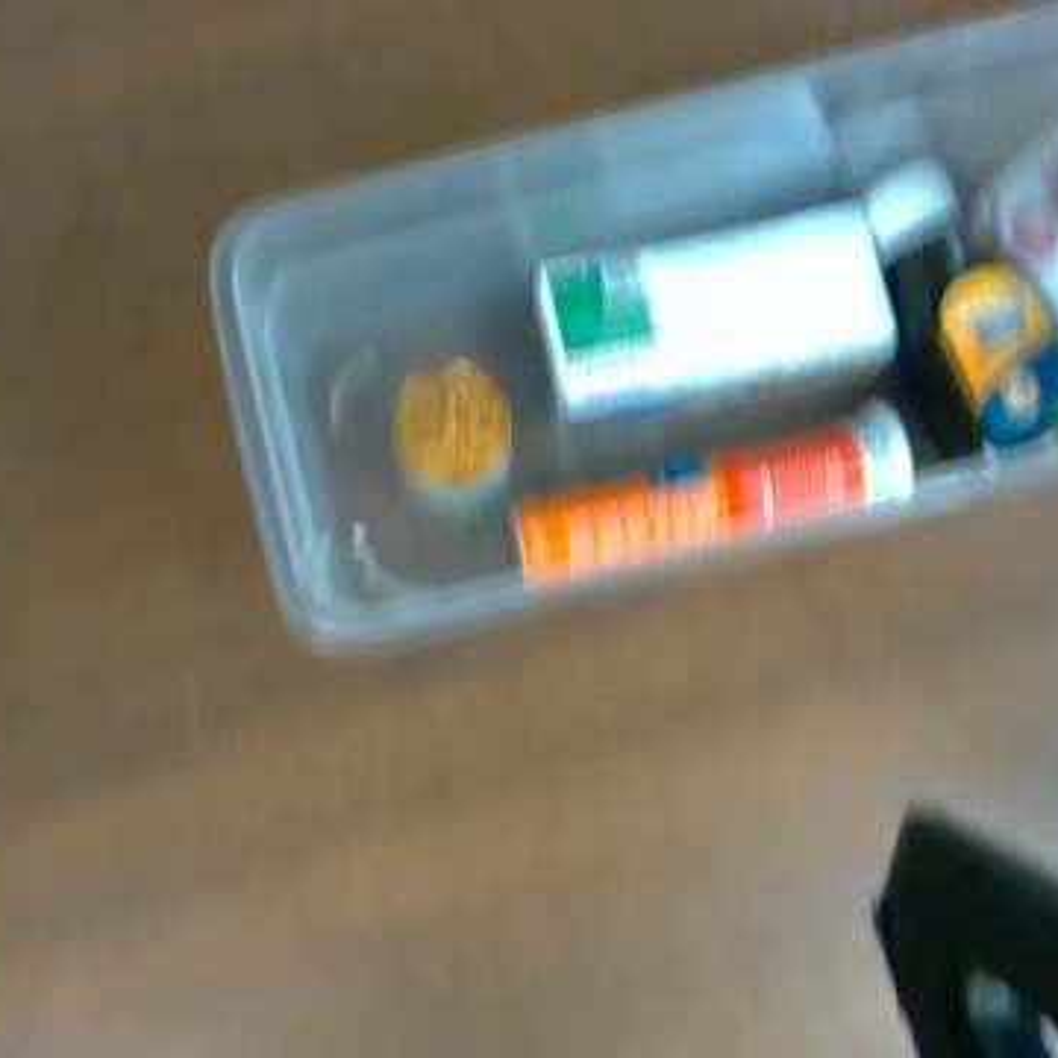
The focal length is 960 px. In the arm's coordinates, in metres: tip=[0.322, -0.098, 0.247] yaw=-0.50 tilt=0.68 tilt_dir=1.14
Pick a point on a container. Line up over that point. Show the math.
Container: at (374, 268)
Spot straight below the gripper: (470, 782)
Offset right in the image ~ -0.031 m
Offset up in the image ~ 0.172 m
Image right, in the arm's axes = (cos(yaw), sin(yaw)) = (cos(-0.50), sin(-0.50)) = (0.878, -0.479)
Image up, in the arm's axes = (-sin(yaw), cos(yaw)) = (0.479, 0.878)
Move = offset right * image right + offset up * image up = -0.031 * (0.878, -0.479) + 0.172 * (0.479, 0.878) = (0.055, 0.166) m
Goal = tip + move = (0.322, -0.098) + (0.055, 0.166) = (0.377, 0.068) m
Distance to move = sqrt(0.055**2 + 0.166**2) = 0.175 m
Lined up before moving (within 0.02 m)? 0.175 >= 0.02, so no
